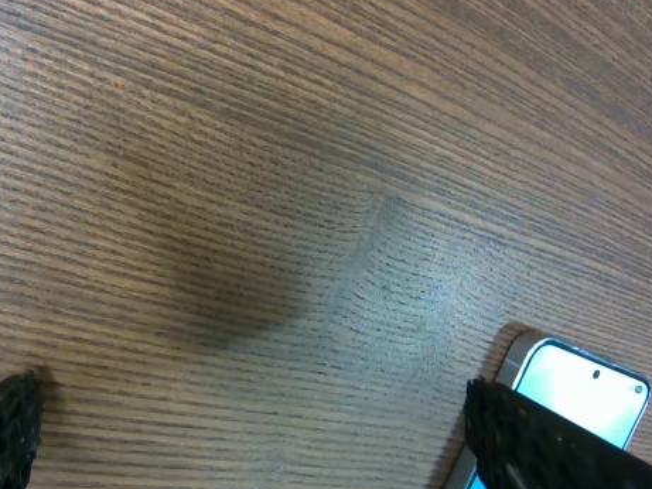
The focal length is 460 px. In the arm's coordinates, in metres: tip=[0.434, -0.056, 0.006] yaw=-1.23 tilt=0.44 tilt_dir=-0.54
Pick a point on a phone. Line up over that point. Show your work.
Phone: pixel (581, 386)
Spot straight below the gripper: (228, 360)
Error right in the image ≈ 0.124 m
Error up in the image ≈ -0.026 m
Image right, in the arm's axes = (cos(yaw), sin(yaw)) = (cos(-1.23), sin(-1.23)) = (0.334, -0.942)
Image up, in the arm's axes = (-sin(yaw), cos(yaw)) = (0.942, 0.334)
Move = error right * image right + error up * image up = 0.124 * (0.334, -0.942) + (-0.026) * (0.942, 0.334) = (0.017, -0.125) m
New position = tip + move = (0.434, -0.056) + (0.017, -0.125) = (0.451, -0.181) m
Length of the move = sqrt(0.017^2 + (-0.125)^2) = 0.126 m
Lined up before the move (within 0.02 m)? 0.126 >= 0.02, so no
